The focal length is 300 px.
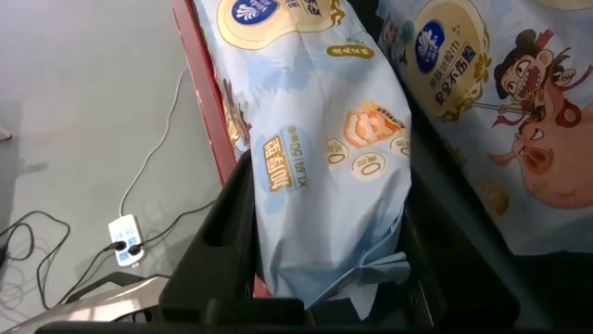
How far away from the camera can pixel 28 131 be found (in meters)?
1.33

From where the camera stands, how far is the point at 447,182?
0.21 metres

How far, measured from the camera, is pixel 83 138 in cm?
128.9

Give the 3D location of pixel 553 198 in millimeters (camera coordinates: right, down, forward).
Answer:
(124, 15, 144)

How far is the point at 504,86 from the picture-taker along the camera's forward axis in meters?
0.16

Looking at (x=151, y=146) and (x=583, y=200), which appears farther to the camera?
(x=151, y=146)

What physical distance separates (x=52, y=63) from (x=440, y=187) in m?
1.86

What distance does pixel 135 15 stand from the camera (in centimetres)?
152.4

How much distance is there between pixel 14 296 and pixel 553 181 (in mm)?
1499

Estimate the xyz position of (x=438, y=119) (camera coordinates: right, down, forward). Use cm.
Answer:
(10.1, -3.3, 21.2)

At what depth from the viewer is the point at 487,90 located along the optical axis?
0.546 ft

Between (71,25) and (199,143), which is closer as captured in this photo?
(199,143)

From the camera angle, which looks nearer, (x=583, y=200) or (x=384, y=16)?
(x=583, y=200)

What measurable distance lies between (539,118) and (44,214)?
152.0 centimetres

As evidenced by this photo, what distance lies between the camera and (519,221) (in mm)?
167

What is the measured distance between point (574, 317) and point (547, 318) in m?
0.01

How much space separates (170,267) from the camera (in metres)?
1.05

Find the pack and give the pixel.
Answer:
(324, 139)
